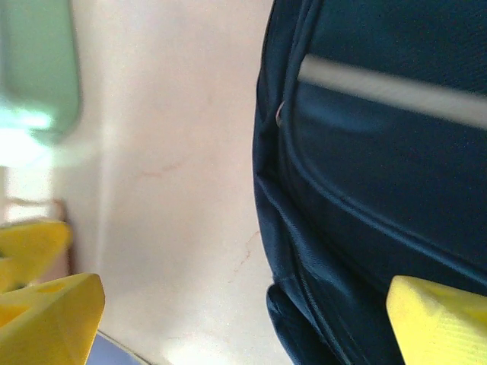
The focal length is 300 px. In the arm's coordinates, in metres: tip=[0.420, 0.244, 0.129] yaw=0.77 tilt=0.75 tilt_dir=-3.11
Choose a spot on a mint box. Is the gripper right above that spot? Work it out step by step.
Mint box: at (38, 77)
Spot straight below the gripper: (351, 237)
Error right in the image ~ -0.341 m
Error up in the image ~ 0.158 m
Image right, in the arm's axes = (cos(yaw), sin(yaw)) = (cos(0.77), sin(0.77)) = (0.718, 0.696)
Image up, in the arm's axes = (-sin(yaw), cos(yaw)) = (-0.696, 0.718)
Move = error right * image right + error up * image up = -0.341 * (0.718, 0.696) + 0.158 * (-0.696, 0.718) = (-0.355, -0.124) m
Target = tip + move = (0.420, 0.244) + (-0.355, -0.124) = (0.065, 0.120) m
Length of the move = sqrt((-0.355)**2 + (-0.124)**2) = 0.376 m
Lined up (within 0.02 m)? 0.376 >= 0.02, so no
